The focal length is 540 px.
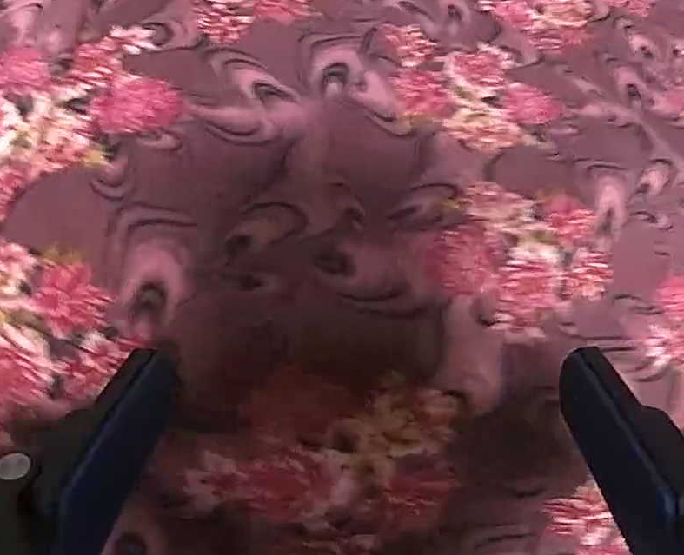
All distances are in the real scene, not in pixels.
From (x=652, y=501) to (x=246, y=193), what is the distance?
0.13m

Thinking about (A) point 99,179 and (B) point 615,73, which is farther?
(B) point 615,73

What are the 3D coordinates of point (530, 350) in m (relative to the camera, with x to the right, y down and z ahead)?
(0.056, 0.023, 0.154)

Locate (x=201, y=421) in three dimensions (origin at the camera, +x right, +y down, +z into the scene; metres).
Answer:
(-0.035, 0.037, 0.128)

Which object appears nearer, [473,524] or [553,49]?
[473,524]

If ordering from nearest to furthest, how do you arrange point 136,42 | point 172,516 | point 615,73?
1. point 172,516
2. point 136,42
3. point 615,73

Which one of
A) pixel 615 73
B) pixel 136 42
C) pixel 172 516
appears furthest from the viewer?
pixel 615 73

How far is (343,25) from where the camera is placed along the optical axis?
18.7cm

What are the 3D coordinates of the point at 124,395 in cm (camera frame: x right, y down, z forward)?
(-4.2, 2.4, 9.6)

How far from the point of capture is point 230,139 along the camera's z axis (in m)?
0.16

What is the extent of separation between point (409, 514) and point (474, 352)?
5.0 cm

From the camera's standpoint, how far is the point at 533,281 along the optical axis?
6.39 inches

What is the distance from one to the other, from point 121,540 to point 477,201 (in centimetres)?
14.4

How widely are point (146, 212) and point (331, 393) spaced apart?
0.07 metres

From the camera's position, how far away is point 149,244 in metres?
0.14

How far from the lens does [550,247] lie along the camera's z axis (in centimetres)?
16.9

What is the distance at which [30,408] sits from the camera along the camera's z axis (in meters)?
0.12

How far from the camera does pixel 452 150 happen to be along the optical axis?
0.574ft

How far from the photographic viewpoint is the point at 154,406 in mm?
105

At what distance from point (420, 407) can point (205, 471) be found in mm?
58

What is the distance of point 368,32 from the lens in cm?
18.9

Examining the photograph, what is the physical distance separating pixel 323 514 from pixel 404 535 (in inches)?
0.86

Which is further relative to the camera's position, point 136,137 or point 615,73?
point 615,73
